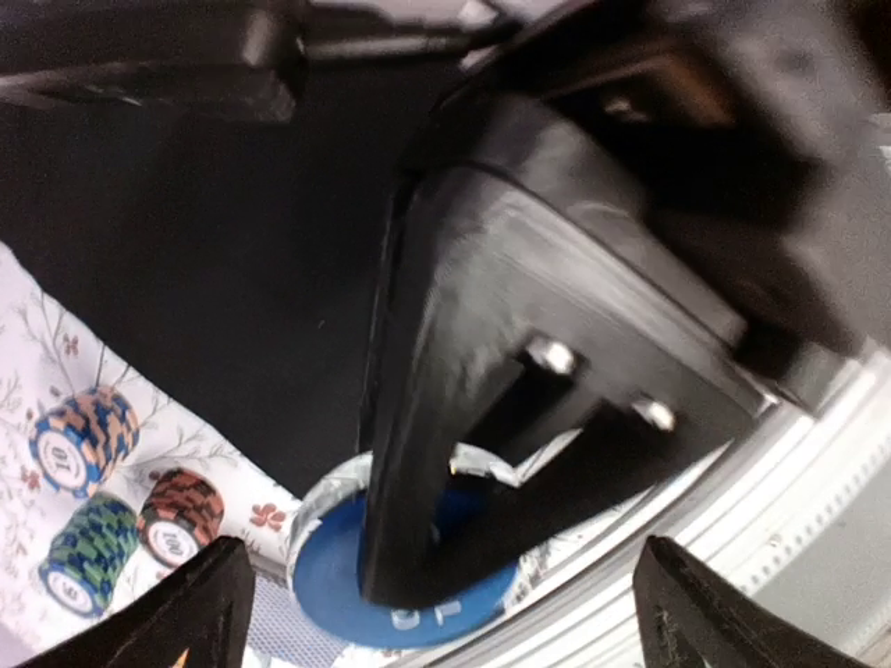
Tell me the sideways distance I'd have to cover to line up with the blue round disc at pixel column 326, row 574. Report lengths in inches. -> left 0.9 in
